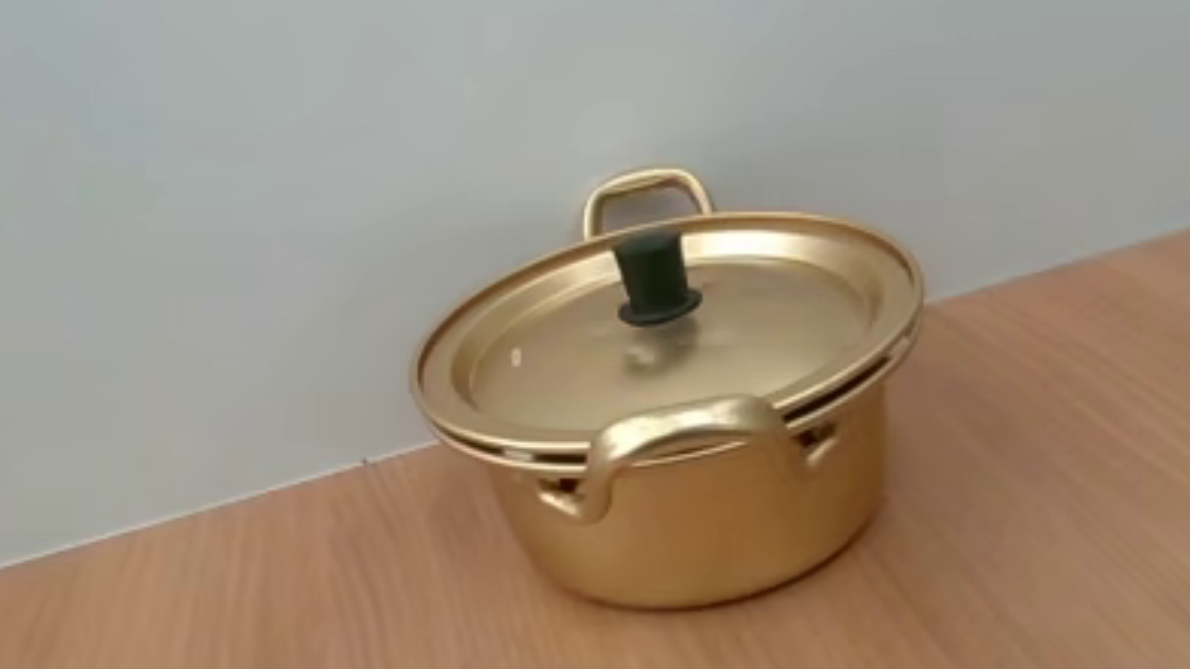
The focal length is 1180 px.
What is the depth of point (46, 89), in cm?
40.7
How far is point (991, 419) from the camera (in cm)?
43.9
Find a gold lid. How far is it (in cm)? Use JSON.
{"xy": [813, 298], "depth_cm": 38.6}
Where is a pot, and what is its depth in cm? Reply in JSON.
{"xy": [670, 364], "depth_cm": 35.8}
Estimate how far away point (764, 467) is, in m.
0.324
